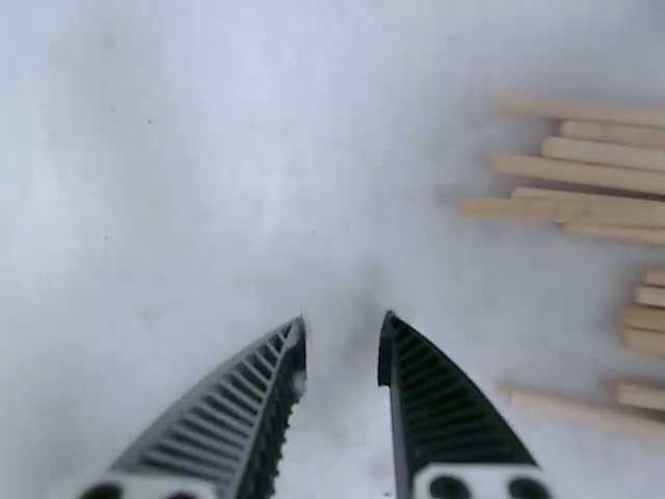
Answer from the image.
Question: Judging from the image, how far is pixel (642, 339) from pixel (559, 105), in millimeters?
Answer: 68 millimetres

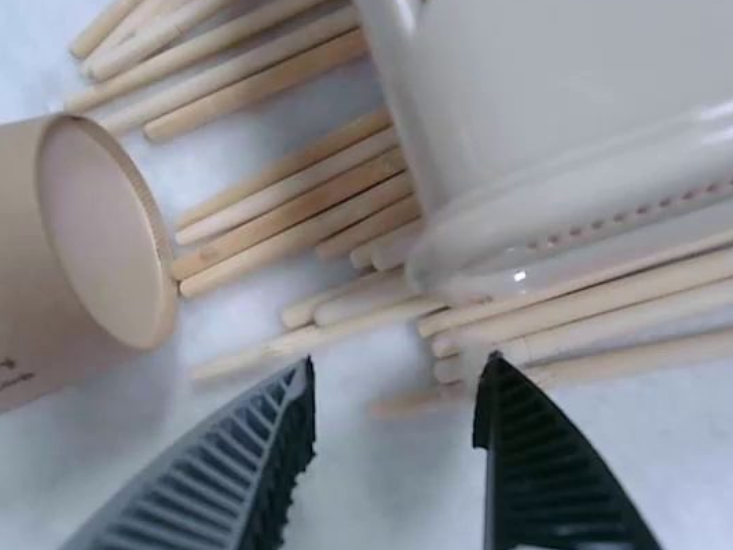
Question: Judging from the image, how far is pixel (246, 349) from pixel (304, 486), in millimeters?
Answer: 36 millimetres

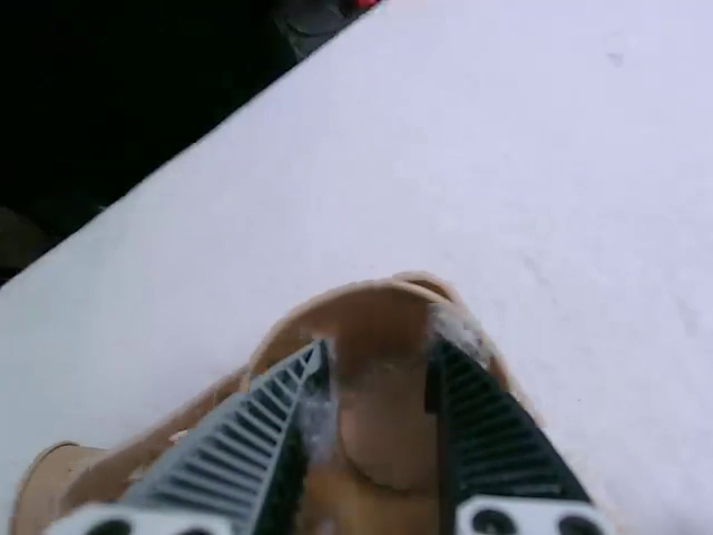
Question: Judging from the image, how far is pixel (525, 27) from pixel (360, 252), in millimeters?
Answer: 187 millimetres

